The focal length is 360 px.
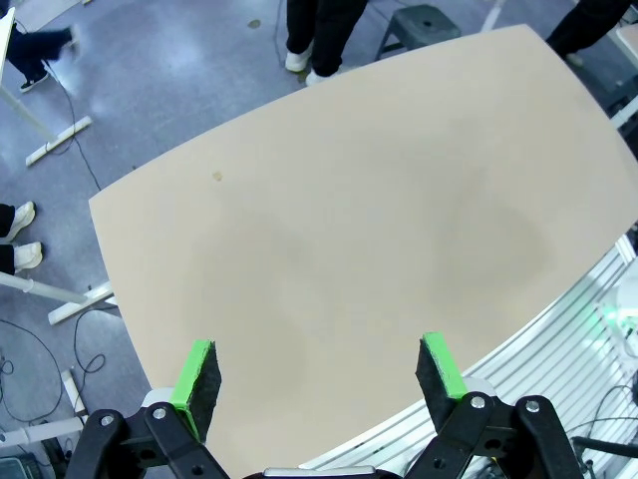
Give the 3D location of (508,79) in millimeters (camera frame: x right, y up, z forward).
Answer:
(448, 390, 702)

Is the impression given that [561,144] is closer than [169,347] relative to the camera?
No

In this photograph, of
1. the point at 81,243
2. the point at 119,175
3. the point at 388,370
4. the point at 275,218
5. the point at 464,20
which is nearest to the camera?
the point at 388,370

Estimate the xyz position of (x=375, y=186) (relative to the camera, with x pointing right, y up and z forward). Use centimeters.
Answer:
(10.1, 10.5, 62.0)

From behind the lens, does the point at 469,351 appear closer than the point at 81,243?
Yes

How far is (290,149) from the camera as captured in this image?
639 millimetres

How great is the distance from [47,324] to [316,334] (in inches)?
61.90

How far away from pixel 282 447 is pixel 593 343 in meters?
0.748

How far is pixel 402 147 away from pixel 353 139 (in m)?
0.092

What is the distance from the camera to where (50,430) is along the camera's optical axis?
100.3 cm

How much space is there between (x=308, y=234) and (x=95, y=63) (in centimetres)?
221.9

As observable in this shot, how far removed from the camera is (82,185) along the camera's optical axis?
1.588 meters

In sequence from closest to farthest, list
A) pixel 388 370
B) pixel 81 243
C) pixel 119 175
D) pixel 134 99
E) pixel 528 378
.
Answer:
1. pixel 388 370
2. pixel 528 378
3. pixel 81 243
4. pixel 119 175
5. pixel 134 99

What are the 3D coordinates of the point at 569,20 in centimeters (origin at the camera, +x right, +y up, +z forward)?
(146.9, 131.3, 142.8)

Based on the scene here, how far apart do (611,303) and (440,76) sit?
70.0cm

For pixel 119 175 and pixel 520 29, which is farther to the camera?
pixel 119 175

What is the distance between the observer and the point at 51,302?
141.5 cm

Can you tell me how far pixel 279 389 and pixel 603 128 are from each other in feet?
3.147

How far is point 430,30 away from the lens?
4.365 feet

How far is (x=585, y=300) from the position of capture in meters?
0.699

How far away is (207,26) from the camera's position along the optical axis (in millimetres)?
1882

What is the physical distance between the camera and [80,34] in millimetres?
1918

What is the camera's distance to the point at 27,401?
1268 millimetres
